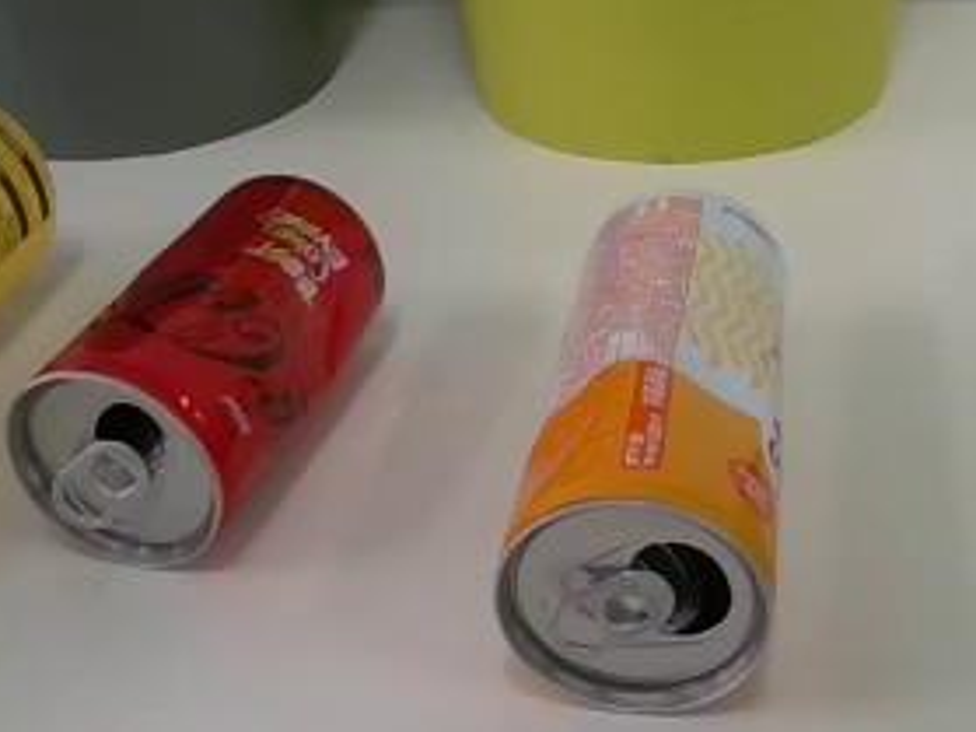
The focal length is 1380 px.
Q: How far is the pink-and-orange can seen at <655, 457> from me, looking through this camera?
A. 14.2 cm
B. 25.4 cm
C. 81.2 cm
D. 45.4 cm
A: B. 25.4 cm
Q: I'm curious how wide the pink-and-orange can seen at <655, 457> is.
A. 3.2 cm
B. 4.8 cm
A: B. 4.8 cm
